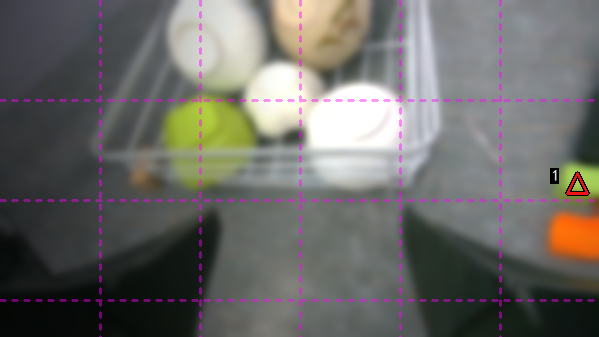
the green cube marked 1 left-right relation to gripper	right
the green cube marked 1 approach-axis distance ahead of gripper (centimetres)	8.4
